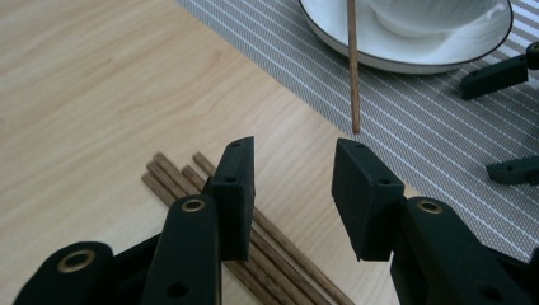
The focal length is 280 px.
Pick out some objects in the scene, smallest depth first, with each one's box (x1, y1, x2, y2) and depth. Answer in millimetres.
brown wooden chopstick: [240, 254, 297, 304]; 158 mm
brown wooden chopstick: [224, 262, 281, 305]; 158 mm
brown wooden chopstick: [250, 229, 329, 305]; 160 mm
brown wooden chopstick: [249, 243, 313, 305]; 161 mm
brown wooden chopstick: [141, 173, 175, 207]; 184 mm
brown wooden chopstick: [182, 165, 205, 192]; 184 mm
brown wooden chopstick: [146, 161, 186, 198]; 186 mm
brown wooden chopstick: [153, 152, 198, 194]; 189 mm
gray striped placemat: [177, 0, 539, 261]; 203 mm
white plate: [300, 0, 512, 74]; 238 mm

